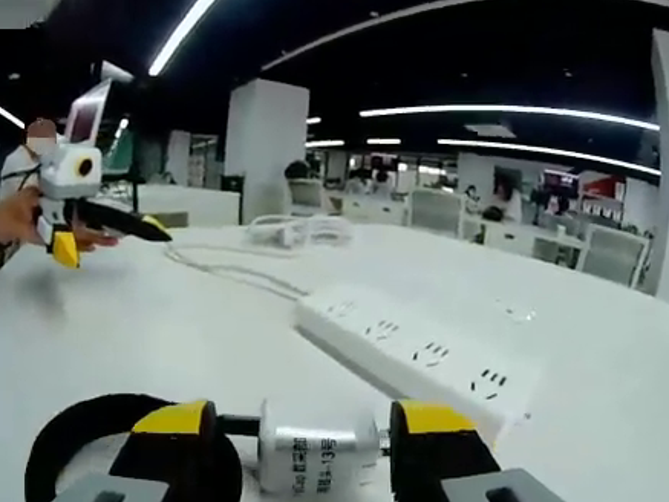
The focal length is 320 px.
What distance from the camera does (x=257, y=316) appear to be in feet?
1.01

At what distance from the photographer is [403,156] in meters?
5.47

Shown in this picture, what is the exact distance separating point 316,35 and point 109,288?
3.93 meters

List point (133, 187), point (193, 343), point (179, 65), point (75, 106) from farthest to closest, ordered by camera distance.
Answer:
point (179, 65) > point (133, 187) > point (75, 106) > point (193, 343)

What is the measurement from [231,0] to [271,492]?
3.79 meters

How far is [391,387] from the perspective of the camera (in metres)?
0.20

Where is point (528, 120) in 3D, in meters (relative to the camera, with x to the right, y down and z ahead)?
(3.113, -2.084, 4.161)

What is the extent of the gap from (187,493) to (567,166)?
19.102ft

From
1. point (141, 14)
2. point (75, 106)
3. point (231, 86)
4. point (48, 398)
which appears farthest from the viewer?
point (231, 86)

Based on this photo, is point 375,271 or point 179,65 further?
point 179,65

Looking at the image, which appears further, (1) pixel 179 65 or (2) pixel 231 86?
(2) pixel 231 86

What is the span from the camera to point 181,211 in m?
2.00

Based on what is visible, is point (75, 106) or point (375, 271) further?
point (75, 106)

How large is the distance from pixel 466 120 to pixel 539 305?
525.8 cm

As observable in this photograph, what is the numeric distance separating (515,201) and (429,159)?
2.36 m

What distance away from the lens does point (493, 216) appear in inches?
105.49

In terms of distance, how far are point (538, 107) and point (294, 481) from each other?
5.02m

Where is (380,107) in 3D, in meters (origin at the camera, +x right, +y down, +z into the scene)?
(0.806, -2.407, 5.051)

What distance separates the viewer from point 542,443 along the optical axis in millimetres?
147

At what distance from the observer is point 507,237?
2.15m

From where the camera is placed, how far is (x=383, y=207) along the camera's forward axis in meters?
3.09

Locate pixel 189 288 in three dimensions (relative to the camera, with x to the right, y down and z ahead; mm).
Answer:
(-172, 44, 356)

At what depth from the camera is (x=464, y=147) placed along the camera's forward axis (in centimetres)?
500.3
